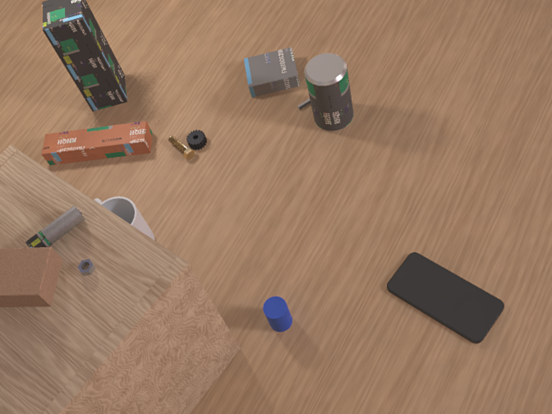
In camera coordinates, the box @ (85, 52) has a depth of 1.21 metres.
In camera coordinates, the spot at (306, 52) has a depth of 1.31 metres.
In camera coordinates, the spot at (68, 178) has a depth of 1.25 metres.
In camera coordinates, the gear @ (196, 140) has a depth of 1.23 metres.
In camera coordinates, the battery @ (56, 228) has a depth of 0.84 metres.
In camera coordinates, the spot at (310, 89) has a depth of 1.13 metres.
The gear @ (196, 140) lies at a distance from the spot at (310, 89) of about 0.22 metres.
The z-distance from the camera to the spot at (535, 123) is 1.14 metres.
